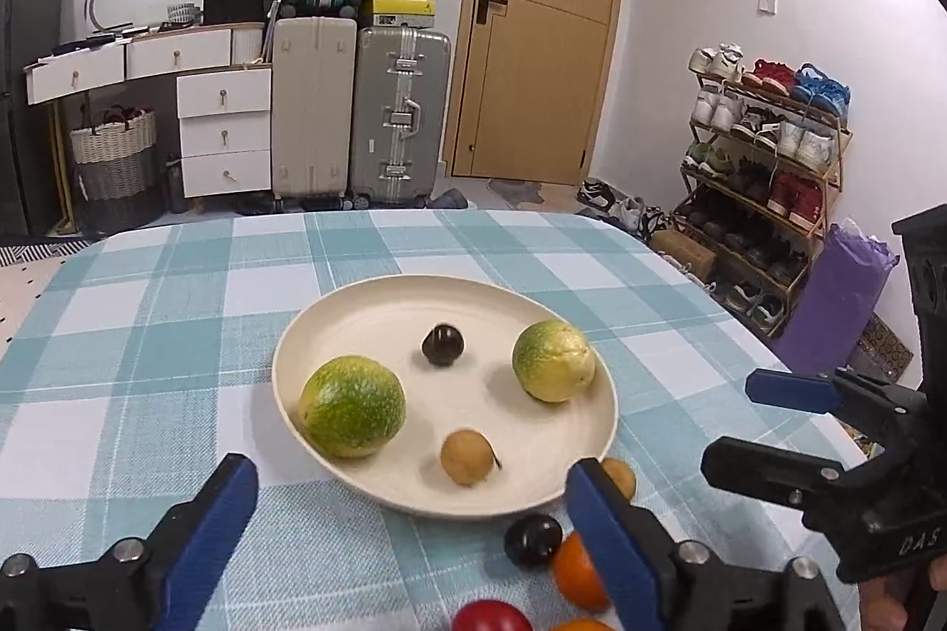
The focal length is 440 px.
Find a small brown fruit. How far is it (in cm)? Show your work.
Position in the image: (468, 460)
Endpoints: (446, 473), (486, 441)
Size in the image = √((486 − 446)² + (473 − 441)²) = 51 px
Actual size ≈ 2.9 cm
Depth = focal length × actual size / size in the image = 440 × 2.9 / 51 = 25.0 cm
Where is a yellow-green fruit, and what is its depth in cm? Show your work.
Position in the image: (353, 405)
Endpoints: (314, 444), (388, 370)
Size in the image = √((388 − 314)² + (444 − 370)²) = 105 px
Actual size ≈ 5.9 cm
Depth = focal length × actual size / size in the image = 440 × 5.9 / 105 = 24.7 cm
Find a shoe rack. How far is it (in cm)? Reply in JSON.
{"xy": [746, 267], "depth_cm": 155.1}
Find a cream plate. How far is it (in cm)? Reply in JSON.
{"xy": [377, 319], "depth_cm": 36.1}
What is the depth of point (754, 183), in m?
1.418
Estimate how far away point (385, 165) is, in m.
2.035
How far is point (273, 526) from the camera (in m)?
0.212
